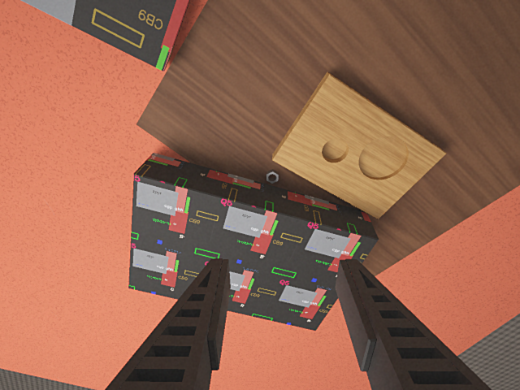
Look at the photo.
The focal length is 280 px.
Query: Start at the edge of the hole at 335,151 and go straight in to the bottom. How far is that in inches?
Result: about 0.3 inches
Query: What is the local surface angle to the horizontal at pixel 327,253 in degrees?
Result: about 0 deg
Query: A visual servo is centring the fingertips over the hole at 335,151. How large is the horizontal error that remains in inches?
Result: about 1.6 inches
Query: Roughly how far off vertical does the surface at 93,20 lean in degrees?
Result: about 77 deg
